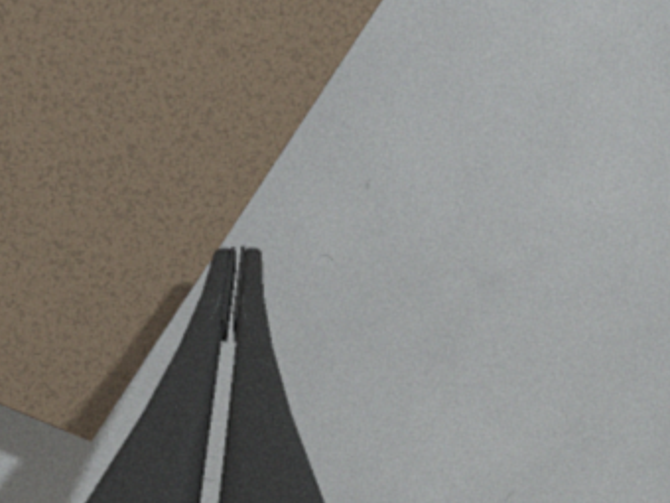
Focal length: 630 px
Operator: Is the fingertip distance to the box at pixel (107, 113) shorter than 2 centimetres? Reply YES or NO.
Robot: NO
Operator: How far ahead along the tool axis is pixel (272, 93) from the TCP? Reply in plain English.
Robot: The approach-axis offset between the TCP and pixel (272, 93) is 2.5 centimetres.
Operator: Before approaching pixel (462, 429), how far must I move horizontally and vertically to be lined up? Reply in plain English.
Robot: Aiming the tool tip at pixel (462, 429) without moving forward requires 6.8 centimetres right and 9.7 centimetres down.
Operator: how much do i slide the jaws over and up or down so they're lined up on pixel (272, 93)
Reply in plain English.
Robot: In the wrist camera view, aligning the jaws with pixel (272, 93) takes a move of 0.7 centimetres right and 2.7 centimetres up.
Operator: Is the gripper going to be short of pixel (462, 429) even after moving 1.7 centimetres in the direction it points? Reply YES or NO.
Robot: YES
